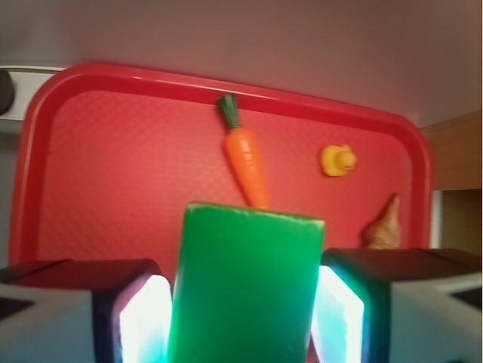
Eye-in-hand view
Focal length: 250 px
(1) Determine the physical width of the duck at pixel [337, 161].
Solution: Approximately 3.5 centimetres
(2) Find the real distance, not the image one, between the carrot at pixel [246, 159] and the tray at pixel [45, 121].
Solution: Approximately 18.2 centimetres
